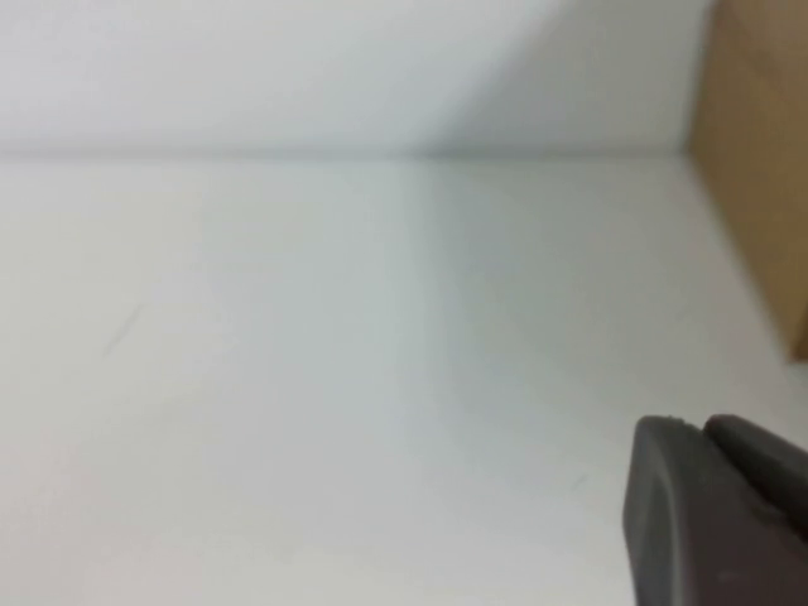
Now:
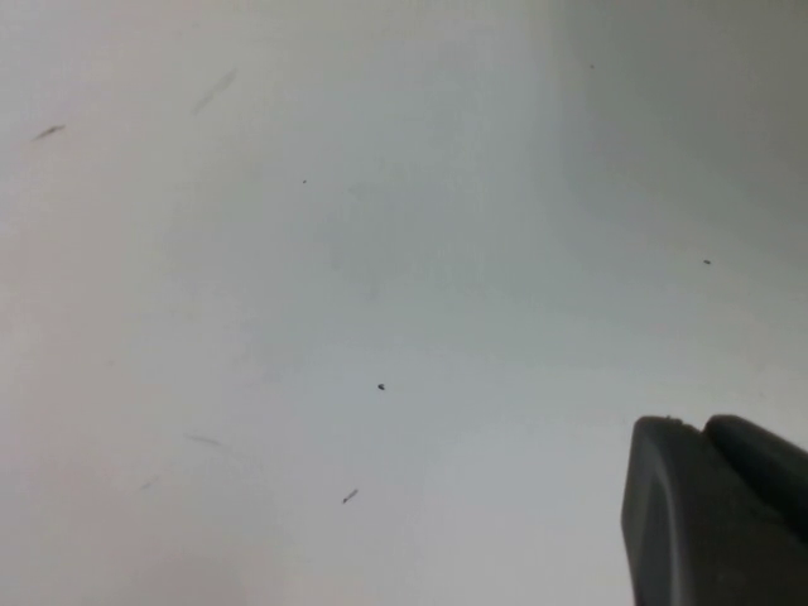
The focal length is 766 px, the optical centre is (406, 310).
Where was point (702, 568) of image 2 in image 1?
on the gripper
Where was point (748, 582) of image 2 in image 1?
on the gripper
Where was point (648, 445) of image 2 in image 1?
on the gripper
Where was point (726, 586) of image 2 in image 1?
on the gripper
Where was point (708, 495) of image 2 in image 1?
on the gripper
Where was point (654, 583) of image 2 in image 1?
on the gripper
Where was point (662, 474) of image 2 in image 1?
on the gripper
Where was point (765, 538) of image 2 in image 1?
on the gripper
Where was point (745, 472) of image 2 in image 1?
on the gripper
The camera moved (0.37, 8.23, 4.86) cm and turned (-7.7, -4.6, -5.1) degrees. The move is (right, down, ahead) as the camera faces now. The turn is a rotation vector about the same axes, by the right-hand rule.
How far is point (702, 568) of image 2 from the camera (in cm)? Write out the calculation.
Same point in image 1: it moves with the camera, so can't triangulate
Depth: about 7.7 cm
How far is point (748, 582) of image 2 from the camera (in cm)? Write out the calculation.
Same point in image 1: it moves with the camera, so can't triangulate
Depth: about 7.4 cm
